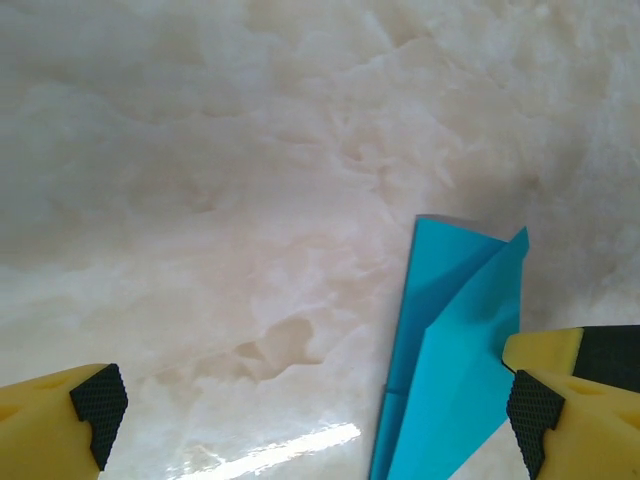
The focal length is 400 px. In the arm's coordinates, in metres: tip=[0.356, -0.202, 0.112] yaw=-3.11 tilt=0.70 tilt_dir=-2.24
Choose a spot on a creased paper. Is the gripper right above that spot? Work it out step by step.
Creased paper: pixel (454, 350)
Going straight down, the gripper lands at: (214, 329)
Gap right in the image ≈ 0.132 m
Gap up in the image ≈ -0.018 m
Image right, in the arm's axes = (cos(yaw), sin(yaw)) = (cos(-3.11), sin(-3.11)) = (-1.000, -0.032)
Image up, in the arm's axes = (-sin(yaw), cos(yaw)) = (0.032, -1.000)
Move = gap right * image right + gap up * image up = 0.132 * (-1.000, -0.032) + (-0.018) * (0.032, -1.000) = (-0.133, 0.014) m
Goal = tip + move = (0.356, -0.202) + (-0.133, 0.014) = (0.223, -0.188) m
Distance to move = sqrt((-0.133)^2 + 0.014^2) = 0.134 m
Lined up (within 0.02 m)? 0.134 >= 0.02, so no
